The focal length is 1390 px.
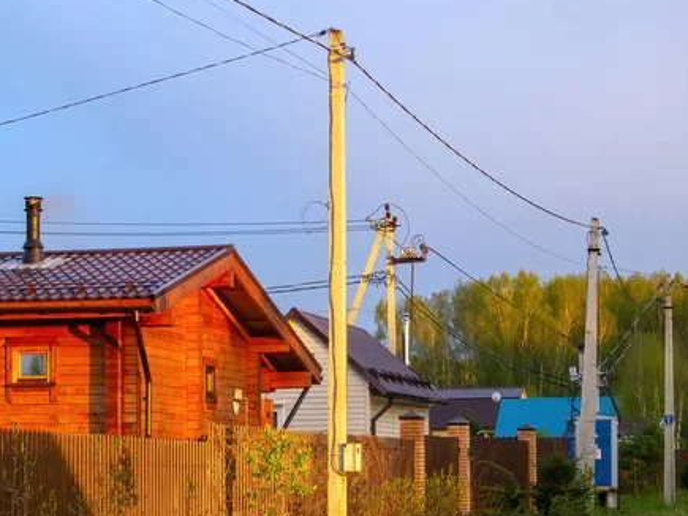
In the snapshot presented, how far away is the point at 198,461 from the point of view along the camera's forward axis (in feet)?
48.8

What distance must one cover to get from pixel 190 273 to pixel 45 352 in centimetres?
234

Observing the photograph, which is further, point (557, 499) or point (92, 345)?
point (557, 499)

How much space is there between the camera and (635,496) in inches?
1724

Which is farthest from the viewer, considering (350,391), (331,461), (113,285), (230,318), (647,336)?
(647,336)

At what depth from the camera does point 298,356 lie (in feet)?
81.4

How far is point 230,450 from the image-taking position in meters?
15.7

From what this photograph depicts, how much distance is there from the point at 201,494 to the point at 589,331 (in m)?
16.6

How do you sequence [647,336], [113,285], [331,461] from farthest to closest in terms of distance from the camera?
[647,336] → [113,285] → [331,461]

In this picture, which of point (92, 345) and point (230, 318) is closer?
point (92, 345)

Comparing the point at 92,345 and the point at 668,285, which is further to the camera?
the point at 668,285

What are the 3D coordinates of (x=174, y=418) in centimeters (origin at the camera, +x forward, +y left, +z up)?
(2065, 252, -239)

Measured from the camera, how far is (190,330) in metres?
21.1

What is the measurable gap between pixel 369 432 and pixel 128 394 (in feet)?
62.0

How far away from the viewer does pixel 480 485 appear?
24431 millimetres

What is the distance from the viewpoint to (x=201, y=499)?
14.9 meters

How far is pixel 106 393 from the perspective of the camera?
1907 cm

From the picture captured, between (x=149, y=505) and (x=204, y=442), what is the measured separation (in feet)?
5.83

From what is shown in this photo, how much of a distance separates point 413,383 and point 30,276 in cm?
2413

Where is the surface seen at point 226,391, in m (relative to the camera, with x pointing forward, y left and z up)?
(22.64, 1.91, -2.19)

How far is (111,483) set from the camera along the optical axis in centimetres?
1267

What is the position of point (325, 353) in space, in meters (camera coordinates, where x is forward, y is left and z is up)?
(39.53, 0.54, -2.73)

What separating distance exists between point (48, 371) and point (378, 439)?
186 inches
